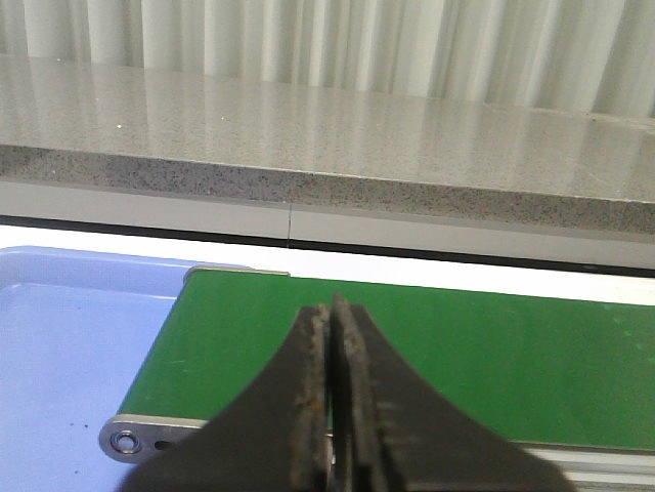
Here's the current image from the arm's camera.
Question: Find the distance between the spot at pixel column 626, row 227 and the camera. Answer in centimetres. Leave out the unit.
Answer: 58.3

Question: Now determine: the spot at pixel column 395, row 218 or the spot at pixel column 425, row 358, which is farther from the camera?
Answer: spot at pixel column 395, row 218

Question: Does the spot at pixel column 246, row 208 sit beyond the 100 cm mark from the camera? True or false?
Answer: False.

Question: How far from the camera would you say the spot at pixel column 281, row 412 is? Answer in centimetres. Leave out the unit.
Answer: 7.3

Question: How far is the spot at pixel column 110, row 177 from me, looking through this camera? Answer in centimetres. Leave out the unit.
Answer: 55.8

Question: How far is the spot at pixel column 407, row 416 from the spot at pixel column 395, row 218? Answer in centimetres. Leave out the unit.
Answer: 51.1

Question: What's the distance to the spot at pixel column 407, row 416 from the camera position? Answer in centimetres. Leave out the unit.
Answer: 7.1

